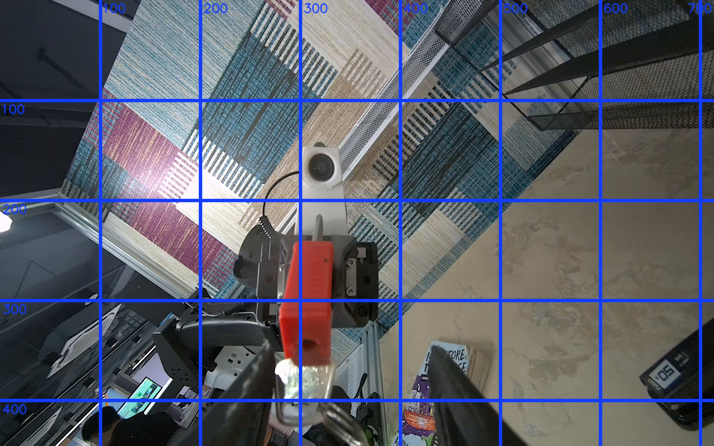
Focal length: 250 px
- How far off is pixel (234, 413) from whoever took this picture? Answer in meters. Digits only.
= 0.064
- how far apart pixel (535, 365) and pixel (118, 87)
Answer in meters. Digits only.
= 1.003
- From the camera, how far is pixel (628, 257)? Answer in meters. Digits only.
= 0.331
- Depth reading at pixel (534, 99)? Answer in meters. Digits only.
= 0.602
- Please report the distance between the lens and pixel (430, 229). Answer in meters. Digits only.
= 0.698
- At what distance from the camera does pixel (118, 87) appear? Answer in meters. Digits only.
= 0.619
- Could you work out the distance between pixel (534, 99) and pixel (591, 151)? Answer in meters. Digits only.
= 0.185
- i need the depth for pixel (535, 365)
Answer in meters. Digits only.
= 0.342
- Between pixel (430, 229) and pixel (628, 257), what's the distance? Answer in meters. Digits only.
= 0.397
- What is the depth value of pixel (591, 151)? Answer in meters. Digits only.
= 0.493
